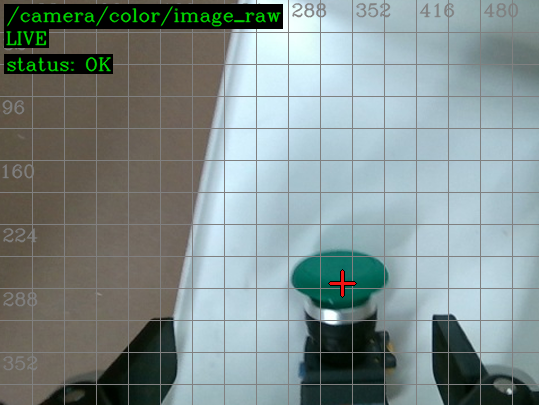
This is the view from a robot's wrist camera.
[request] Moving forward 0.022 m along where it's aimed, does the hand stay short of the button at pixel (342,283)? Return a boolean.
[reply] false
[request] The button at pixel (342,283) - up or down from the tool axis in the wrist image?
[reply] Needs to go up.
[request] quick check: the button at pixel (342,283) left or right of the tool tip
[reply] Pretty sure it's right.
